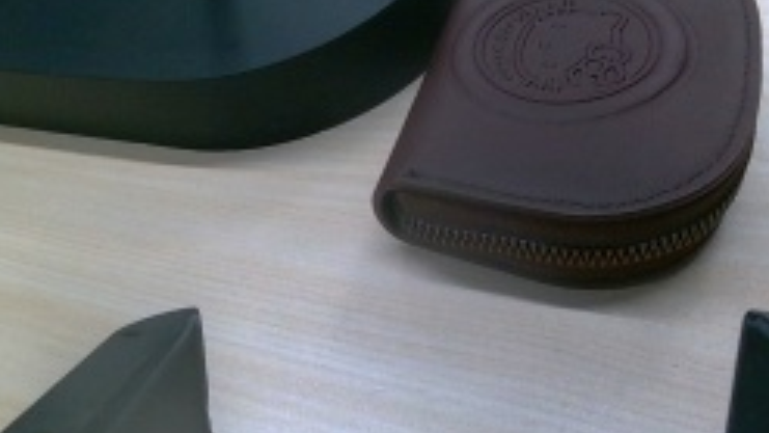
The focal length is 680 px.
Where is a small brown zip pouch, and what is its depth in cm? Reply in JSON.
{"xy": [565, 169], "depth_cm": 15.5}
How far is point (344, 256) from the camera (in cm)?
18.8
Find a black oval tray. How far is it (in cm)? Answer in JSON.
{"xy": [200, 38], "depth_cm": 25.7}
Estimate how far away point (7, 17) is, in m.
0.297
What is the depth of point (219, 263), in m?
0.196
